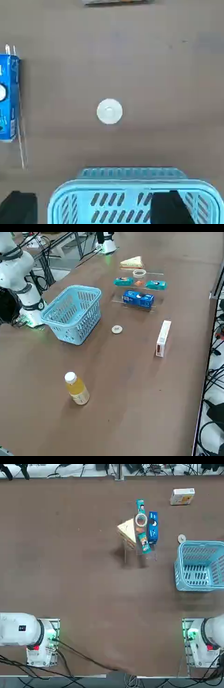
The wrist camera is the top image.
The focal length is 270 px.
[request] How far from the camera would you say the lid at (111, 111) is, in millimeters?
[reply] 630
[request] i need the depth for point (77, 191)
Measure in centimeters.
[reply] 47.3
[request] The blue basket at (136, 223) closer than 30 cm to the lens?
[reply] no
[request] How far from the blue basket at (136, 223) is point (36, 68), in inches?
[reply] 17.7
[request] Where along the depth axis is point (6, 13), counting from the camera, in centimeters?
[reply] 60.1
